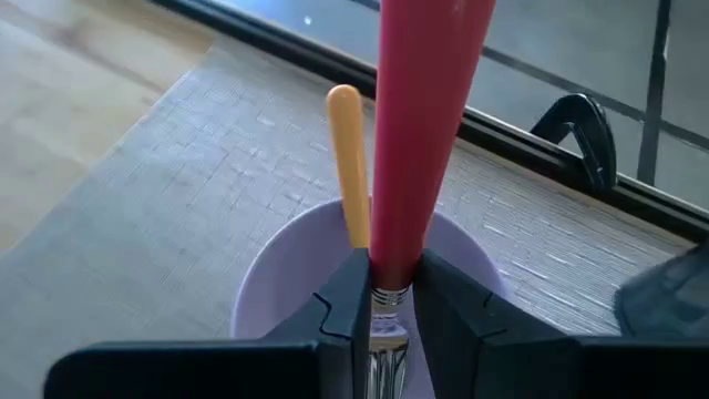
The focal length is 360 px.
### Give me the range from the camera to the yellow-handled utensil at [346, 156].
a: 8.8 cm
b: 4.1 cm
c: 18.8 cm
d: 1.9 cm
c

### Give me the range from the camera to the red-handled utensil at [412, 123].
a: 3.4 cm
b: 6.2 cm
b

### Give me the range from the camera to the purple bowl at [268, 290].
a: 12.7 cm
b: 32.5 cm
c: 20.3 cm
d: 7.9 cm
c

### Give me the range from the camera to the spot at [101, 334].
a: 13.8 cm
b: 68.8 cm
c: 23.5 cm
d: 40.2 cm
c

### Give me the range from the camera to the spot at [258, 210].
a: 28.9 cm
b: 16.1 cm
a

### Give me the range from the camera to the spot at [480, 143].
a: 34.2 cm
b: 89.2 cm
c: 55.2 cm
a

